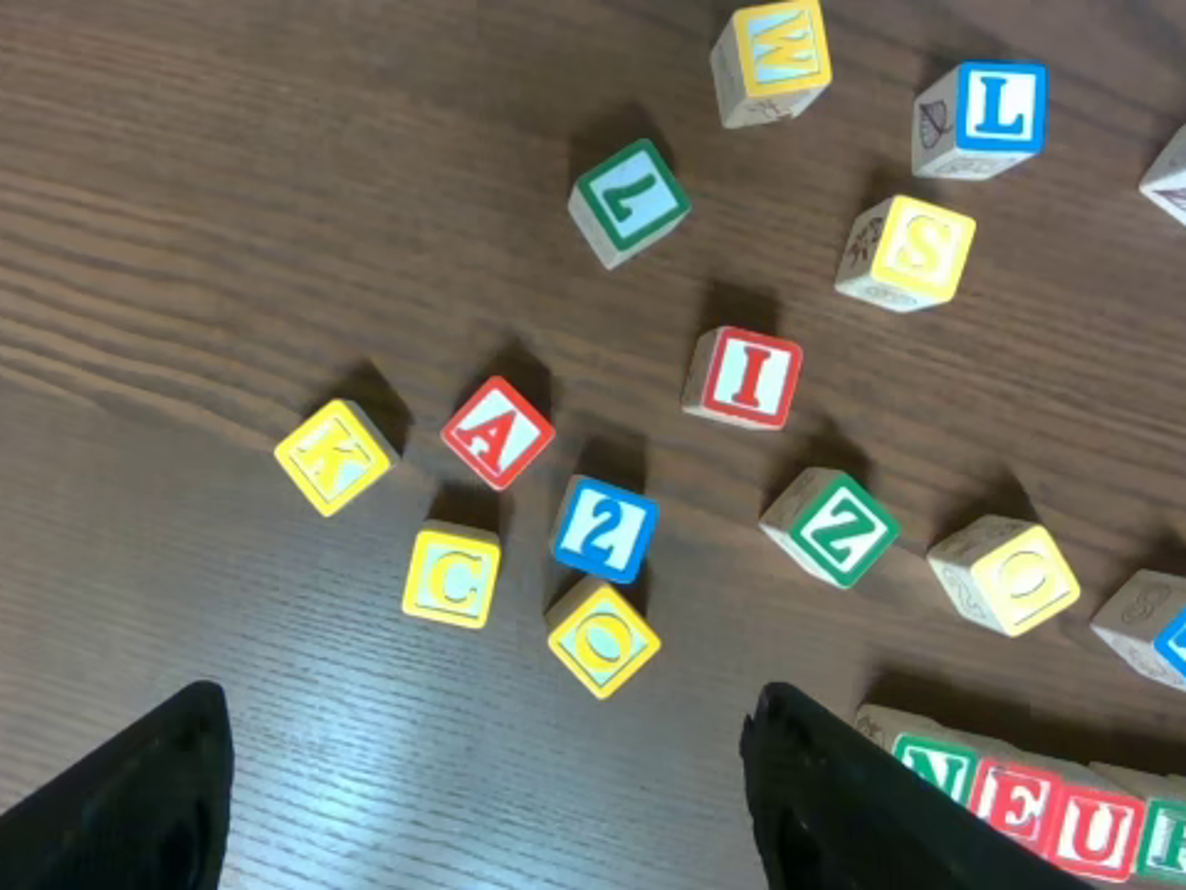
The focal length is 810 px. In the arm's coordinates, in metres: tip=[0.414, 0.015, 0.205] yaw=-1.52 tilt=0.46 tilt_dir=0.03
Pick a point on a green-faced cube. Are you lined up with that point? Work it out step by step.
Green-faced cube: pixel (628, 196)
Spot straight below the gripper: (473, 548)
Error right in the image ~ 0.051 m
Error up in the image ~ 0.121 m
Image right, in the arm's axes = (cos(yaw), sin(yaw)) = (cos(-1.52), sin(-1.52)) = (0.051, -0.999)
Image up, in the arm's axes = (-sin(yaw), cos(yaw)) = (0.999, 0.051)
Move = error right * image right + error up * image up = 0.051 * (0.051, -0.999) + 0.121 * (0.999, 0.051) = (0.123, -0.045) m
Goal = tip + move = (0.414, 0.015) + (0.123, -0.045) = (0.537, -0.030) m
Length of the move = sqrt(0.123**2 + (-0.045)**2) = 0.131 m
Lined up (within 0.02 m)? 0.131 >= 0.02, so no
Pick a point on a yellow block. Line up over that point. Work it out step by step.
Yellow block: pixel (453, 577)
Spot straight below the gripper: (473, 548)
Error right in the image ~ -0.008 m
Error up in the image ~ -0.011 m
Image right, in the arm's axes = (cos(yaw), sin(yaw)) = (cos(-1.52), sin(-1.52)) = (0.051, -0.999)
Image up, in the arm's axes = (-sin(yaw), cos(yaw)) = (0.999, 0.051)
Move = error right * image right + error up * image up = -0.008 * (0.051, -0.999) + (-0.011) * (0.999, 0.051) = (-0.011, 0.007) m
Goal = tip + move = (0.414, 0.015) + (-0.011, 0.007) = (0.403, 0.022) m
Length of the move = sqrt((-0.011)**2 + 0.007**2) = 0.013 m
Lined up before moving (within 0.02 m)? 0.013 < 0.02, so yes
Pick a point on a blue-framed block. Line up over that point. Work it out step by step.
Blue-framed block: pixel (594, 559)
Spot straight below the gripper: (473, 548)
Error right in the image ~ 0.041 m
Error up in the image ~ -0.004 m
Image right, in the arm's axes = (cos(yaw), sin(yaw)) = (cos(-1.52), sin(-1.52)) = (0.051, -0.999)
Image up, in the arm's axes = (-sin(yaw), cos(yaw)) = (0.999, 0.051)
Move = error right * image right + error up * image up = 0.041 * (0.051, -0.999) + (-0.004) * (0.999, 0.051) = (-0.002, -0.041) m
Goal = tip + move = (0.414, 0.015) + (-0.002, -0.041) = (0.412, -0.026) m
Length of the move = sqrt((-0.002)**2 + (-0.041)**2) = 0.041 m
Lined up before moving (within 0.02 m)? 0.041 >= 0.02, so no
